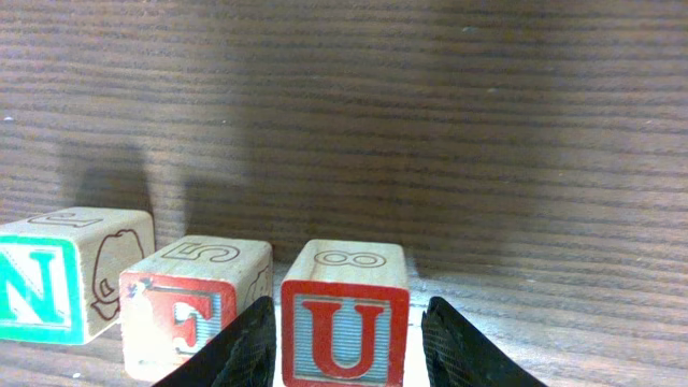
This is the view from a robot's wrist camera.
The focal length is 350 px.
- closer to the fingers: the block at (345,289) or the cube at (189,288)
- The block.
